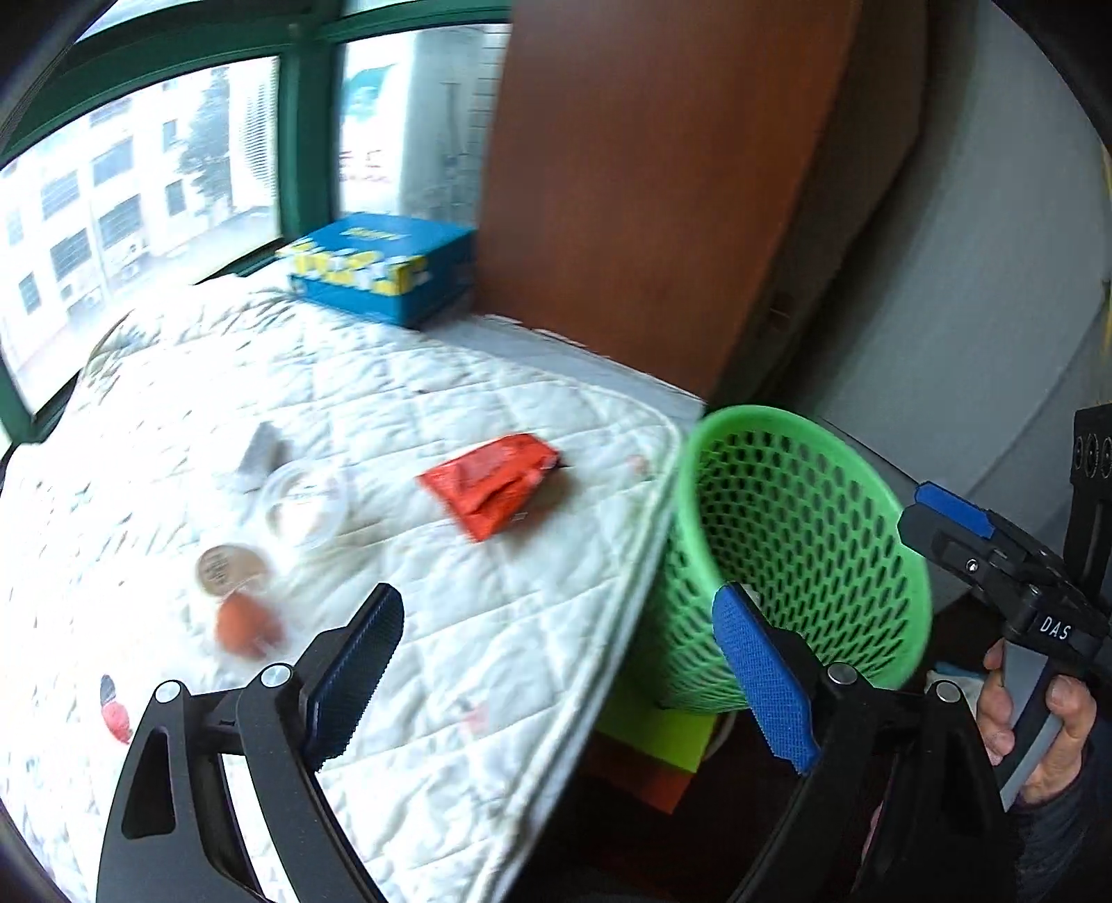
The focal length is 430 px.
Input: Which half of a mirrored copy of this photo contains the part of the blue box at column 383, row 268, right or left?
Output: right
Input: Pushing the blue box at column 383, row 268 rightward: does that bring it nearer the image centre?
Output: yes
